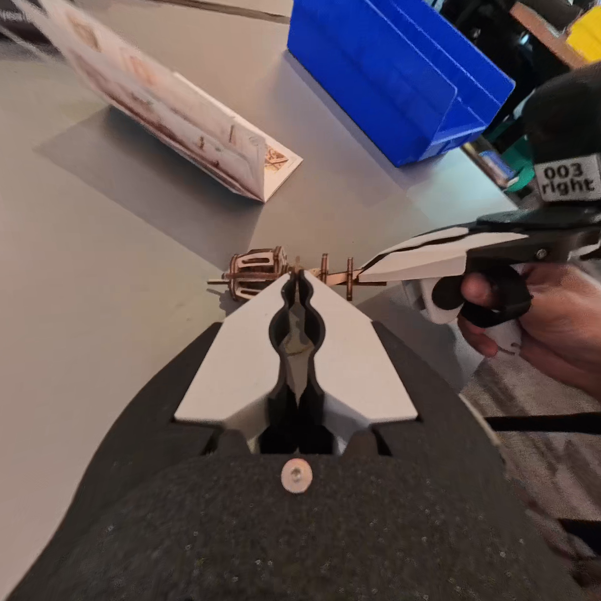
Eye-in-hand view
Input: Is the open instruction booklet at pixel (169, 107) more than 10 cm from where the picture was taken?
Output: yes
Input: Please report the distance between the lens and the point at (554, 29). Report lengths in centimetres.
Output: about 106.9 cm
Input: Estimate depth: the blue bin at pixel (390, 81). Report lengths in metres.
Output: about 0.306 m
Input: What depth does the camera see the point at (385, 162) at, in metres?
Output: about 0.354 m
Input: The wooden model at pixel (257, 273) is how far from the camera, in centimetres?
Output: about 16.2 cm
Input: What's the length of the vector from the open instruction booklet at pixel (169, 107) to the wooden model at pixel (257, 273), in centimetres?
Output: about 12.6 cm
